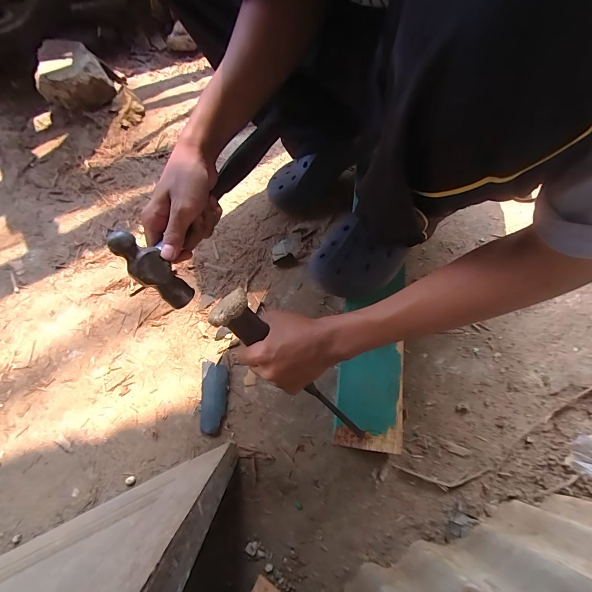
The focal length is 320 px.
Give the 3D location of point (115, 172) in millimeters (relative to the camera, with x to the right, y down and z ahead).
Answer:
(-388, -265, 681)

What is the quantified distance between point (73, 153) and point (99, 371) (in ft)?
1.595

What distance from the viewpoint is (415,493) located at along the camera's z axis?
0.464m

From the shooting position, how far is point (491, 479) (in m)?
0.475

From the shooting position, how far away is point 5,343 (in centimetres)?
57.2

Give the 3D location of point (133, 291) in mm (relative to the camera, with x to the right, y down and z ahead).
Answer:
(-302, -9, 589)

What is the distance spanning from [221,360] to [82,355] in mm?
248

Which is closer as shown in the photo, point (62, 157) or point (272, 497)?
point (272, 497)

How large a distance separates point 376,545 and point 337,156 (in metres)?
0.624

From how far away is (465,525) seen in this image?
430 mm

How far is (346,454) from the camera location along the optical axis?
0.485 metres

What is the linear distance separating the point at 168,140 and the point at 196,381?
1.751 ft

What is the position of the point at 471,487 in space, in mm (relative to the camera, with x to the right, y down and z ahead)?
(261, 285, 471)

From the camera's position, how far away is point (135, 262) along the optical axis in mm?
314

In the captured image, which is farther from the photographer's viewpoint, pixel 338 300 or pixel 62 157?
pixel 62 157

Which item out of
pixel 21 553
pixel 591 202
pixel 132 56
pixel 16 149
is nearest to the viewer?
pixel 591 202

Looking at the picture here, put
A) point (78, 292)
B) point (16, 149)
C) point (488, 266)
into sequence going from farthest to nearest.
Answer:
point (16, 149)
point (78, 292)
point (488, 266)

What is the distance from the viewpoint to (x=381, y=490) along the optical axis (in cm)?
46.6

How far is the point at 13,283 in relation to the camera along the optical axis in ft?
1.978

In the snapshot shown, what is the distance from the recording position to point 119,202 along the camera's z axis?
656 millimetres

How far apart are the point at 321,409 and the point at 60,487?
16.34 inches

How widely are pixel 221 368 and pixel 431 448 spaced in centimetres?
35.5

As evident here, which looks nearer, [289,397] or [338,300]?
[289,397]
